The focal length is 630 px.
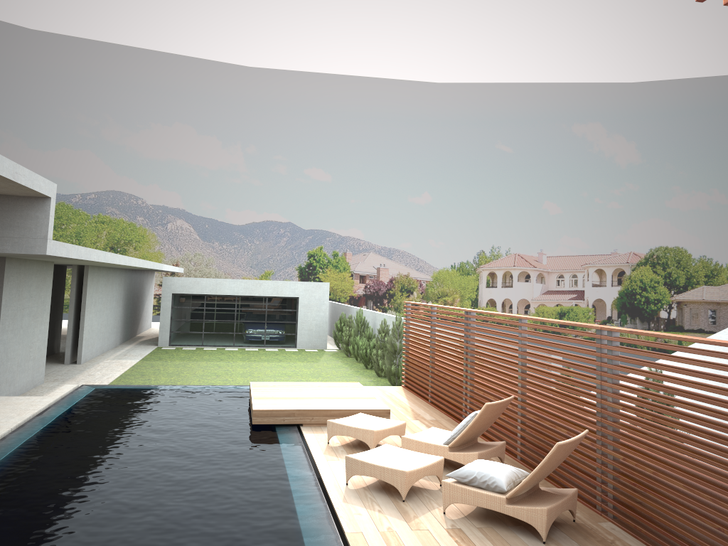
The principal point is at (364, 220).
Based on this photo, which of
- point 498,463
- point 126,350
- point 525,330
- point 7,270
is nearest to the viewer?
point 498,463

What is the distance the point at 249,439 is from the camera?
822cm

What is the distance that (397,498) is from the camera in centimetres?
610

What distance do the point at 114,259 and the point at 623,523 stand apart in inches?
514

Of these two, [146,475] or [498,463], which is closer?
[498,463]

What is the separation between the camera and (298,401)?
9.63m

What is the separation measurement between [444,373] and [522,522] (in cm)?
493

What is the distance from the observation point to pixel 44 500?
573cm

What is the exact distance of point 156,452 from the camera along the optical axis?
744 centimetres

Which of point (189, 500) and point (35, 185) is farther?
point (35, 185)

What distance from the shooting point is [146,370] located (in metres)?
18.2

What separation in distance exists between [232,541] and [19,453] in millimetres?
3642

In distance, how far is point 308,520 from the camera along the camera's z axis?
5.50m

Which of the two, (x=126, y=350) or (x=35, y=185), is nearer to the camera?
(x=35, y=185)

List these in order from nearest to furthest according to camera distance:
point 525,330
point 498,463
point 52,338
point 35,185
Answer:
point 498,463
point 525,330
point 35,185
point 52,338

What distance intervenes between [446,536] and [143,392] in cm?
769

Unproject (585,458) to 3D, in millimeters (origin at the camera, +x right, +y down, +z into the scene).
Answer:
(2160, 2320, 6127)

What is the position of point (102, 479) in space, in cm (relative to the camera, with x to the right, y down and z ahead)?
(-266, 264, 639)

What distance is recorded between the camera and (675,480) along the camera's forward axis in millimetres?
4880

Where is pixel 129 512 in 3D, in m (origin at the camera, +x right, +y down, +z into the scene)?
(-2.06, 2.57, 5.51)

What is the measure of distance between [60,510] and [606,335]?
5195mm

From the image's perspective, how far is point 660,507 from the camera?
5.03 metres

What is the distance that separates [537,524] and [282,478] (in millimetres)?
2712
